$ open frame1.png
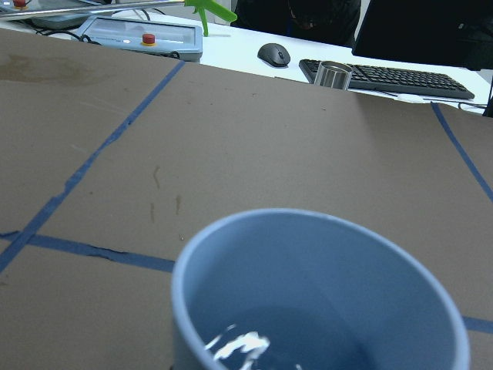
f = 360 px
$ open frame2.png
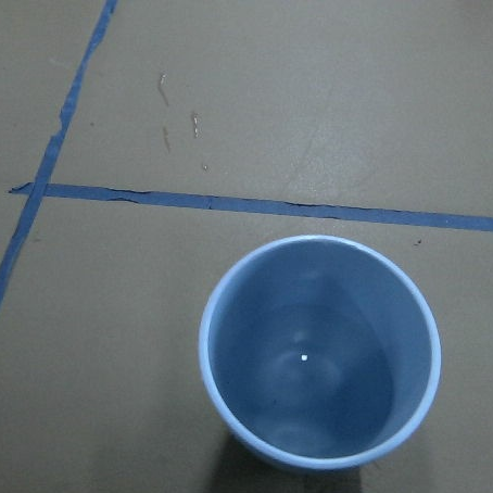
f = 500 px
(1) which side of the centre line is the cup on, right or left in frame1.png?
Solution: Right
